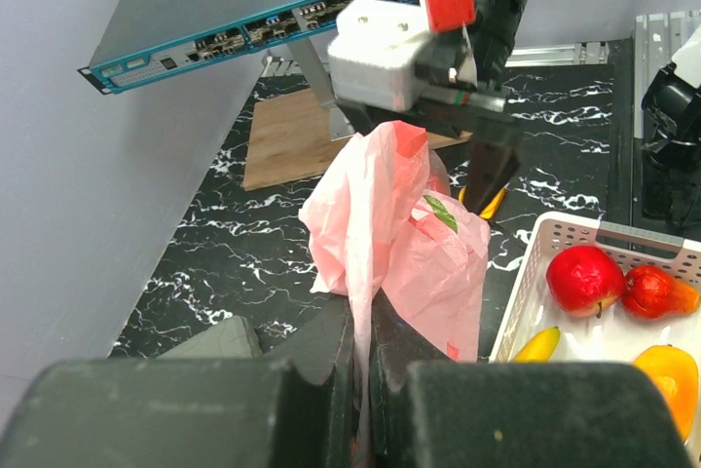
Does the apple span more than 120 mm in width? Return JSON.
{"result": false}
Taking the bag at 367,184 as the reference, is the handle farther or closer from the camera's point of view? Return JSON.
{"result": "farther"}
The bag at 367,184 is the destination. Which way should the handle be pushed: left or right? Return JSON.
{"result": "left"}
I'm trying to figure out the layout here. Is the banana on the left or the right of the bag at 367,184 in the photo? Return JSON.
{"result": "right"}
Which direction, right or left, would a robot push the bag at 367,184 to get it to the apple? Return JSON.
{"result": "right"}
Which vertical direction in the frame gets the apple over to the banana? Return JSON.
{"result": "down"}
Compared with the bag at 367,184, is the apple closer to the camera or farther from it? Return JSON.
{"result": "farther"}
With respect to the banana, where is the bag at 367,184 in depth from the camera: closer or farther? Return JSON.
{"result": "closer"}
